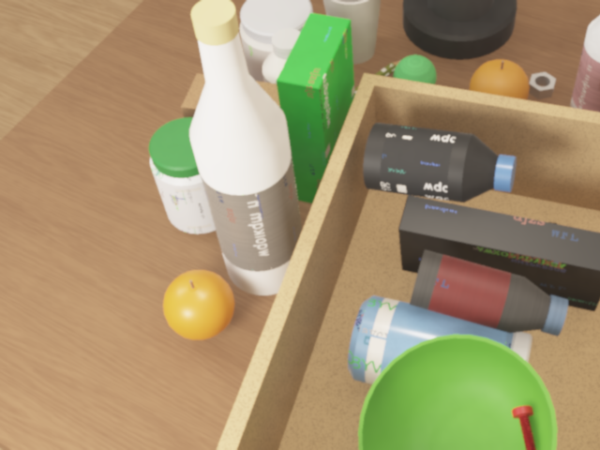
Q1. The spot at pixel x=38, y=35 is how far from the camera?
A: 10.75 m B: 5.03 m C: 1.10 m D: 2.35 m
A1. D

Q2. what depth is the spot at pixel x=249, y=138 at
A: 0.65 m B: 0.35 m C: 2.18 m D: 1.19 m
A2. A

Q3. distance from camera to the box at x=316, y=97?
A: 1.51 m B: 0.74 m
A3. B

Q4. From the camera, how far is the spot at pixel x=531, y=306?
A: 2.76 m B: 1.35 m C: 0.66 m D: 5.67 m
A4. C

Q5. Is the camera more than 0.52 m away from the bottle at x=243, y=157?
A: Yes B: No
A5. A

